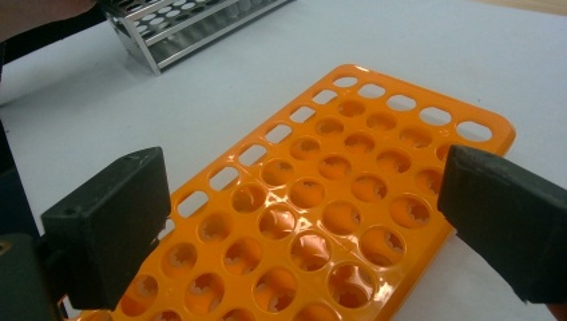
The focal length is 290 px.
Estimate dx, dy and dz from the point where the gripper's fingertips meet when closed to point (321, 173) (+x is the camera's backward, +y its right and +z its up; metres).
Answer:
(-0.050, 0.013, -0.001)

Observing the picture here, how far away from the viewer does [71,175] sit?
0.871 feet

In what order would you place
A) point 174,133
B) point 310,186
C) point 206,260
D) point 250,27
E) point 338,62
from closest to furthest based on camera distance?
point 206,260, point 310,186, point 174,133, point 338,62, point 250,27

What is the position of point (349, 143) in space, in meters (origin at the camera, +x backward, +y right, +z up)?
(-0.176, 0.040, 0.010)

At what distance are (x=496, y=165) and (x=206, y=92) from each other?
0.29 m

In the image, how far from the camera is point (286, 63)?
328 millimetres

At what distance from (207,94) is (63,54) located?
11.94 inches

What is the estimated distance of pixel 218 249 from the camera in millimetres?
140

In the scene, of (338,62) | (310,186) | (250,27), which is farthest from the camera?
(250,27)

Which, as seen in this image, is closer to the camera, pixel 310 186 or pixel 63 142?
pixel 310 186

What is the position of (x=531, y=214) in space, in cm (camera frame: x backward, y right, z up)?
(-6.3, 5.4, -1.2)

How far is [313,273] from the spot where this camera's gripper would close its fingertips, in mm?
45

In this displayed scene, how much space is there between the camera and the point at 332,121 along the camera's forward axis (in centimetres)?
18.5

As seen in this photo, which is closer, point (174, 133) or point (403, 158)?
point (403, 158)

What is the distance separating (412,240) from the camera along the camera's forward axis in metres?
0.13

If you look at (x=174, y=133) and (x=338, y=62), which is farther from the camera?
(x=338, y=62)

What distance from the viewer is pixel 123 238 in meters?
0.07

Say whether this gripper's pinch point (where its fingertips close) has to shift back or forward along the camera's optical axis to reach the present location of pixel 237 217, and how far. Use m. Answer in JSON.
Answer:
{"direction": "forward", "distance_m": 0.036}

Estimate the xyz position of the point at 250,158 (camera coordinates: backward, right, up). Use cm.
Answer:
(-18.7, -2.1, 0.1)

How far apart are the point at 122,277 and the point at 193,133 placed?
21.9cm

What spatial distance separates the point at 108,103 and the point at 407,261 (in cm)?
34.7

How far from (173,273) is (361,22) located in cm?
35.2

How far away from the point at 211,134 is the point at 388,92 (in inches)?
6.21

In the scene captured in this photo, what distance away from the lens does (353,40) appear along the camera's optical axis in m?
0.34

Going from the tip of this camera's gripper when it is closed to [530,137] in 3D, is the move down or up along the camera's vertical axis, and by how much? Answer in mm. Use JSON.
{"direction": "up", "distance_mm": 23}

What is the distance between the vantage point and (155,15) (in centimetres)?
34.1

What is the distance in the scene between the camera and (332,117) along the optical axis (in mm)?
186
